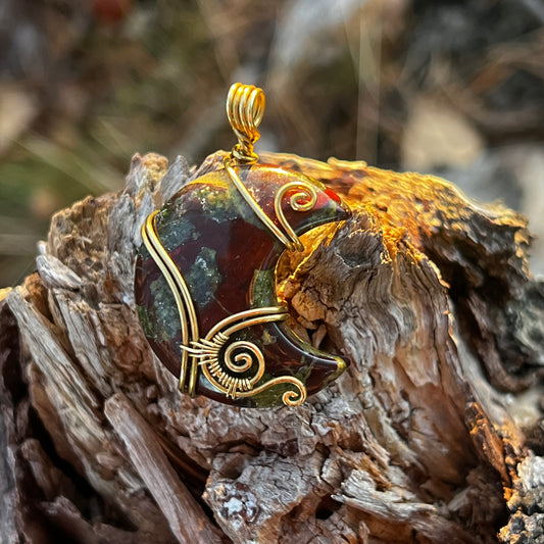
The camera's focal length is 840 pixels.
Prompt: What size is the wire-wrapped pendant at <233, 277> along its longest edge?
Response: approx. 0.051m

Prompt: How much is the width of the gold wire wrapping at <218, 334>?
Response: approx. 0.023m

Prompt: What's the grasp width for the wire-wrapped pendant at <233, 277>?
Response: approx. 0.034m

Prompt: How long is the curved gold wire at <179, 298>?
Response: approx. 0.030m

Prompt: How long is the gold wire wrapping at <218, 334> in reality?
Response: approx. 0.049m

